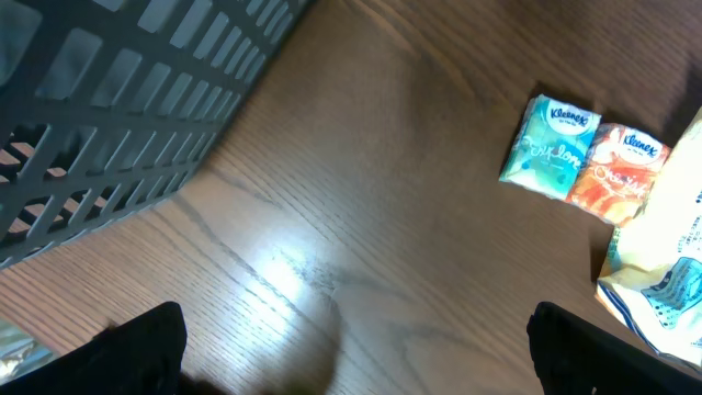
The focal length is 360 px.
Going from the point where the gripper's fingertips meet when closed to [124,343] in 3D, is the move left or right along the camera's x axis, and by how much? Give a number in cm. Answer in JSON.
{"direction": "left", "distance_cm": 4.6}

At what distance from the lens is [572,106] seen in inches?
11.06

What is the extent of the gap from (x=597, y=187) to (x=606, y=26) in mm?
139

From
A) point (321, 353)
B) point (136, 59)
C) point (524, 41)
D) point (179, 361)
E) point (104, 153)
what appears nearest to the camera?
point (179, 361)

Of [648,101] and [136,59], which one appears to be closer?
[136,59]

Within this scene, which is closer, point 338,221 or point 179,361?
point 179,361

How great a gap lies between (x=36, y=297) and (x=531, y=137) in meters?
0.493

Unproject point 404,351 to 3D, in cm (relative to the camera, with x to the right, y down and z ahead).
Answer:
(4.8, 14.6, 33.9)

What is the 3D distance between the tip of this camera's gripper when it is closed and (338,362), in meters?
0.279

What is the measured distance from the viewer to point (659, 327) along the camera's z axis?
0.267 m

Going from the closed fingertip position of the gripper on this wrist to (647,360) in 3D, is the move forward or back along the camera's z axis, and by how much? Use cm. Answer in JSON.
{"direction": "back", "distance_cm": 3.2}

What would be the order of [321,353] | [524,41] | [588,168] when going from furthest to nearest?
[321,353]
[524,41]
[588,168]

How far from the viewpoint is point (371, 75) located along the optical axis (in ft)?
1.036

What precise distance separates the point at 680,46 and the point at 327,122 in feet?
1.006

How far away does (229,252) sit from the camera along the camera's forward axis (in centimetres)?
34.0

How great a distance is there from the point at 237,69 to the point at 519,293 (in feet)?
1.007

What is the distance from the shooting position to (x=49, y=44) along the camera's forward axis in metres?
0.110

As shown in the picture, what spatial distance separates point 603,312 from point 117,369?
382mm

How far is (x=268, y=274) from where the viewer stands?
0.340 m

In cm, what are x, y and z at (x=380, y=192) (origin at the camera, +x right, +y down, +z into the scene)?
(2.4, -0.5, 32.5)

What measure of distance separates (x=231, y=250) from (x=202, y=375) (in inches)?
5.25

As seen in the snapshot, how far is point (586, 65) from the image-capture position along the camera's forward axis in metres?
0.304

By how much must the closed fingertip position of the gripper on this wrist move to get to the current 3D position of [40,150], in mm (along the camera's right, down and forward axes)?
(-118, -52, 39)

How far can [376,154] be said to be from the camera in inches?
12.69

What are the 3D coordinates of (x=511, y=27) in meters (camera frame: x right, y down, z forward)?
(0.136, -0.147, 0.305)

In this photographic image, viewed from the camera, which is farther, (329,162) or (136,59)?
(329,162)

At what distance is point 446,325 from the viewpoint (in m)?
0.334
